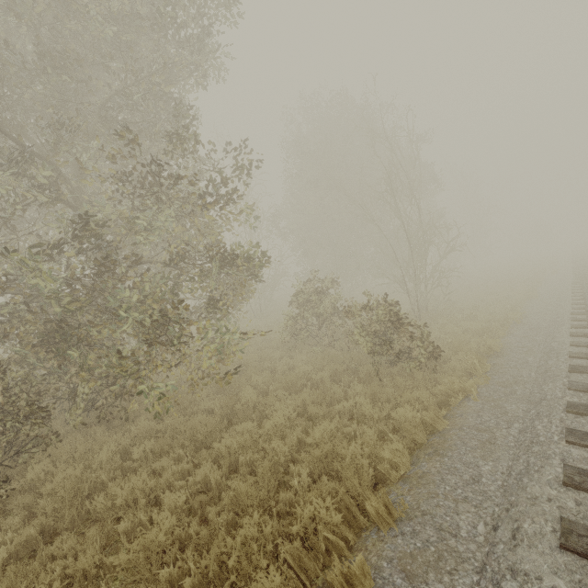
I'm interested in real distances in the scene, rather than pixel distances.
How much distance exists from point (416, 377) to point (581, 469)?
3831 millimetres

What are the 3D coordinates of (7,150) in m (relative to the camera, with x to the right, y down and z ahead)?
(-5.86, -2.95, 6.02)

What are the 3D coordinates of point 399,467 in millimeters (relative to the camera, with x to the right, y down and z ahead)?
(1715, 2823, 4793)

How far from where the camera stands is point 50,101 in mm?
8219

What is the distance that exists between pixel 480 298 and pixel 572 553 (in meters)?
16.2

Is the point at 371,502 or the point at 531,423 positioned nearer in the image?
the point at 371,502

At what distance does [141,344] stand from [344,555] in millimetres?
5937

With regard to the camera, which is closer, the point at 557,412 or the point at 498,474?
the point at 498,474

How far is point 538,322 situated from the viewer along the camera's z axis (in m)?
10.9

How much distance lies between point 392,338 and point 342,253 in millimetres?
14227

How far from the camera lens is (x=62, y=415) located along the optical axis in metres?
8.21

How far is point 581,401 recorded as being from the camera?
5312 mm

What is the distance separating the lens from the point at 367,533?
3.73m

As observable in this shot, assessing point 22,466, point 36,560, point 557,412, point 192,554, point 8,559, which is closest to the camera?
point 192,554

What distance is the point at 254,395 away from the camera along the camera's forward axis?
740cm

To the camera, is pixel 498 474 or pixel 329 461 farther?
pixel 329 461

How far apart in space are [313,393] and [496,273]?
2876 cm

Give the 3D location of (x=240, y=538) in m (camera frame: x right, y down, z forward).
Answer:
(-0.65, 2.96, 3.55)

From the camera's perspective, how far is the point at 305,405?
7262 millimetres

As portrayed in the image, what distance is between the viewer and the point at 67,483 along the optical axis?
486 cm

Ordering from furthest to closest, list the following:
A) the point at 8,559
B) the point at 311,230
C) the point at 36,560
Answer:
the point at 311,230
the point at 8,559
the point at 36,560

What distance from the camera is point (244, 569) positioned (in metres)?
3.46

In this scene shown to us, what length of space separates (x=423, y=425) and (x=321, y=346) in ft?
19.6
